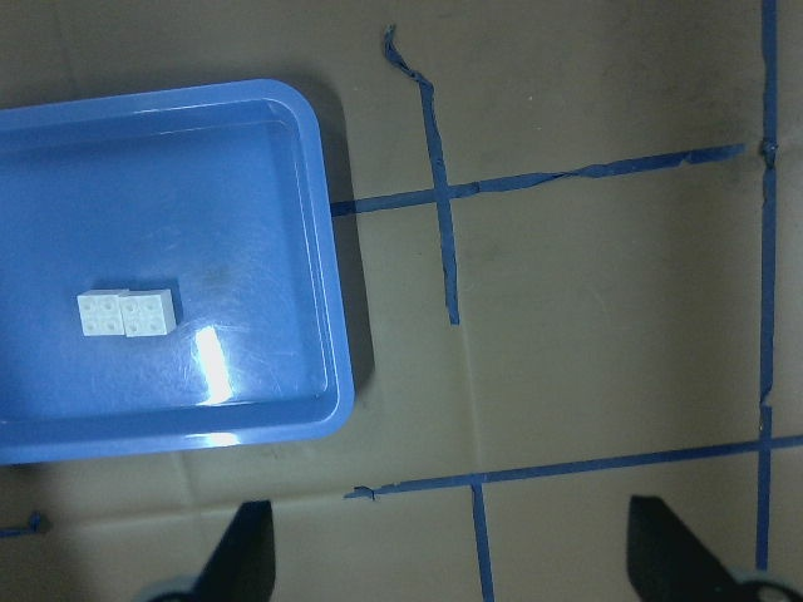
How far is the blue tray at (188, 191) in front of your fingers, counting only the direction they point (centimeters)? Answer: 29.1
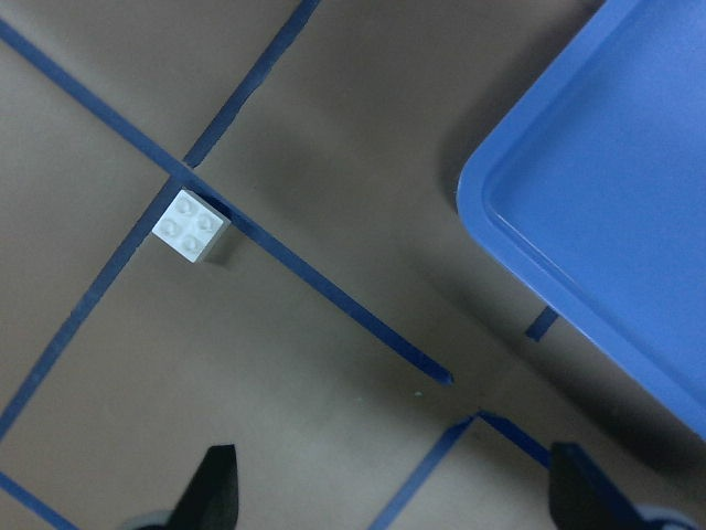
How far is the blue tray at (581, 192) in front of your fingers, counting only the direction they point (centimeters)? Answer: 17.0
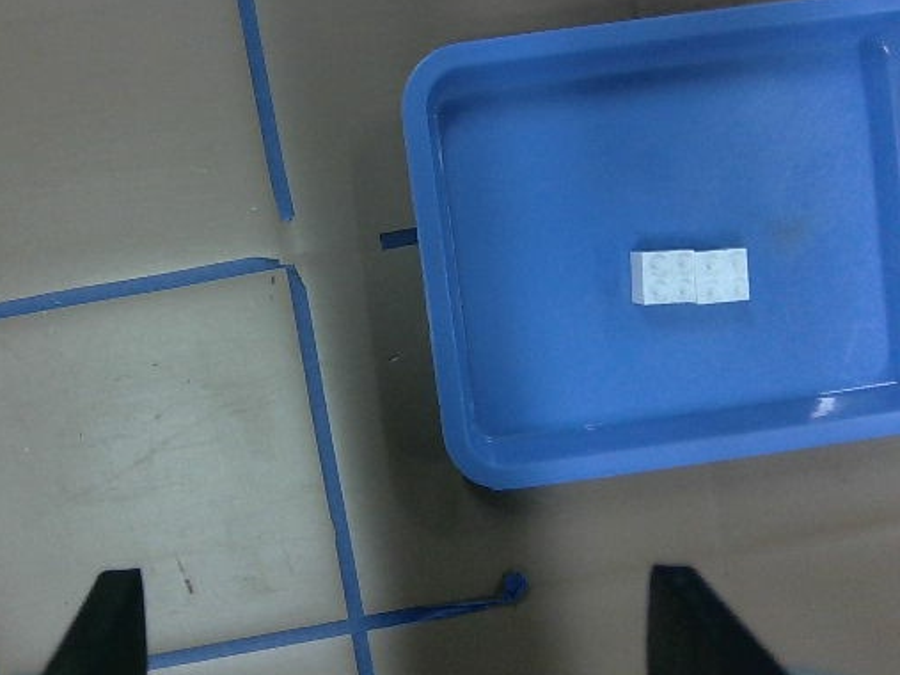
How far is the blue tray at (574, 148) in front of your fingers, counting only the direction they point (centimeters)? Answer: 36.5
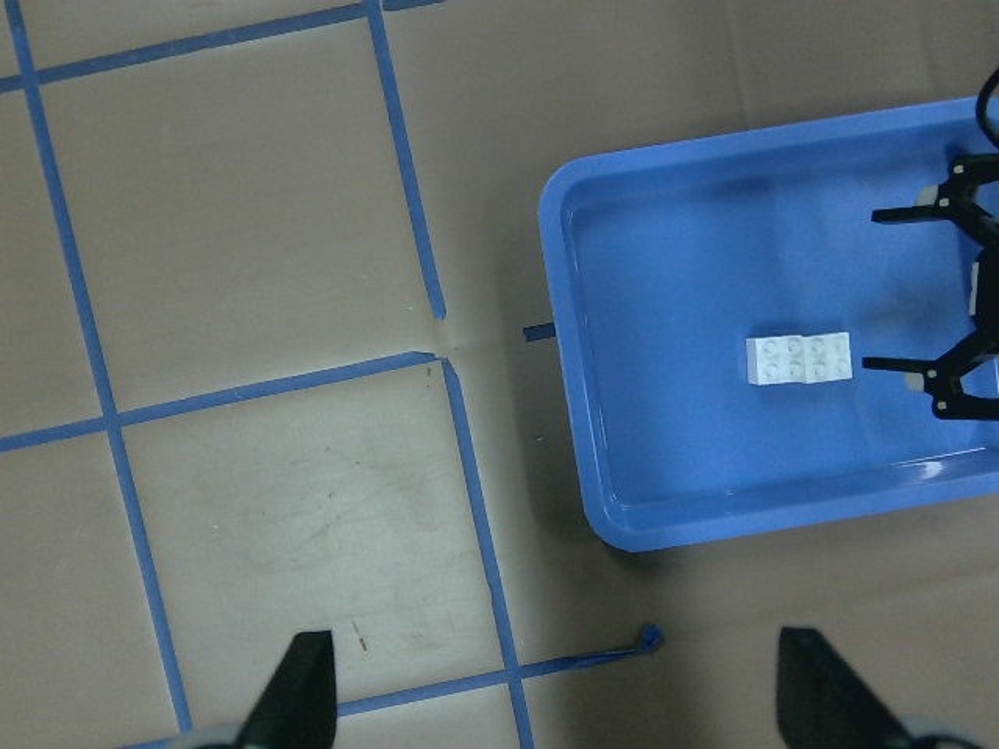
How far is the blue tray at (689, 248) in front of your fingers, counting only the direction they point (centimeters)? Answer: 36.1
